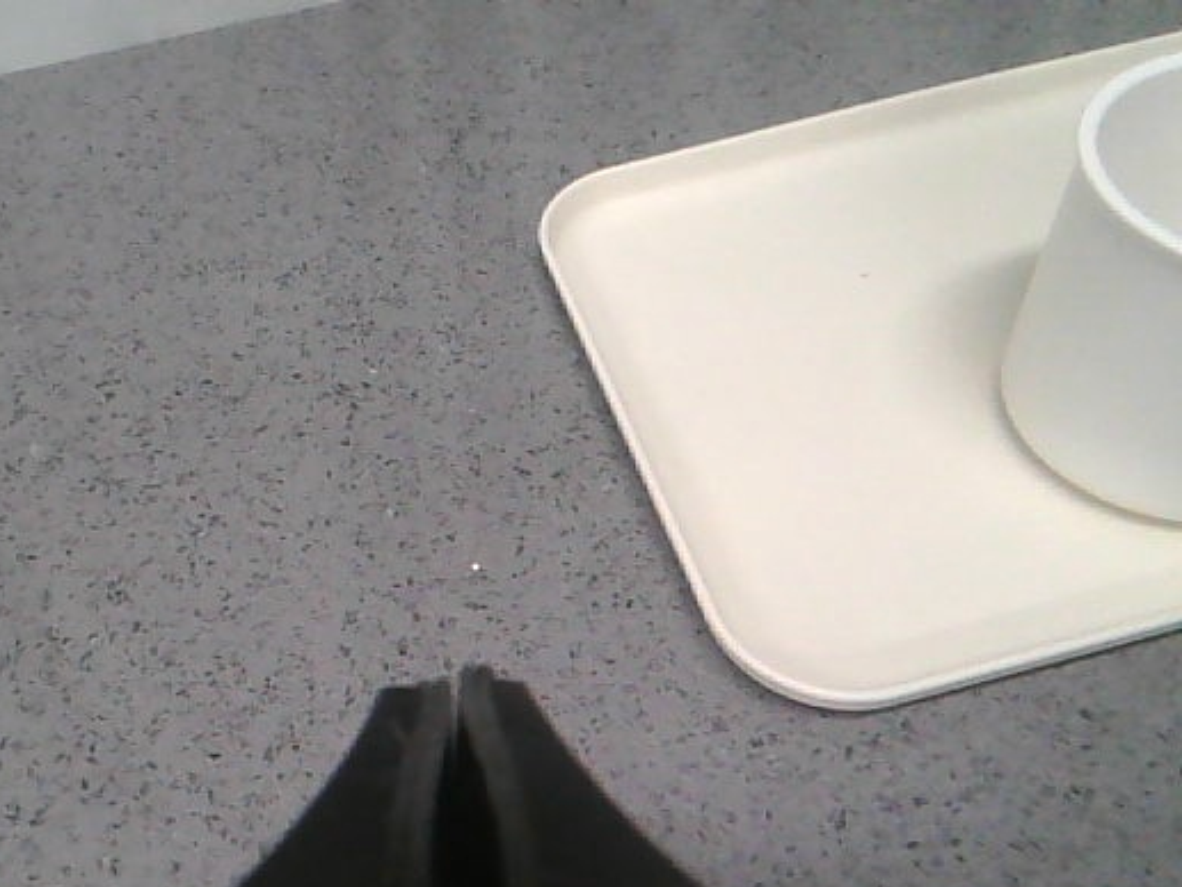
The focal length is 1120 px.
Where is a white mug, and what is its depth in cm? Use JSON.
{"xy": [1093, 360], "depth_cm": 28.0}
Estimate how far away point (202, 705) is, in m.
0.30
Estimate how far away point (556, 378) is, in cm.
36.3
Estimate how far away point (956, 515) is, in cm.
31.1
